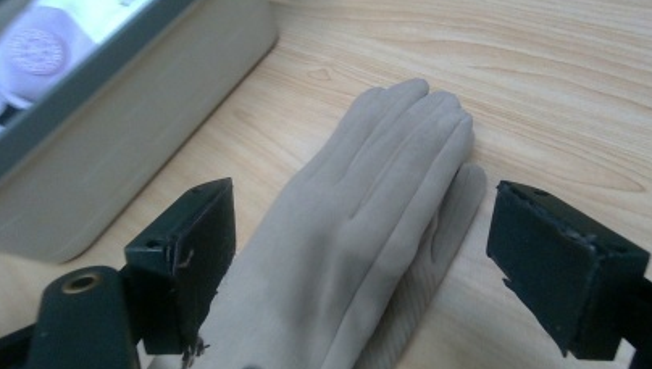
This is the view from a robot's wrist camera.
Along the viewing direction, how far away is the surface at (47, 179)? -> 188 mm
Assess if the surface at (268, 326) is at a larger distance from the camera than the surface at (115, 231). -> No
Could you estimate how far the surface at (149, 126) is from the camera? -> 225 mm
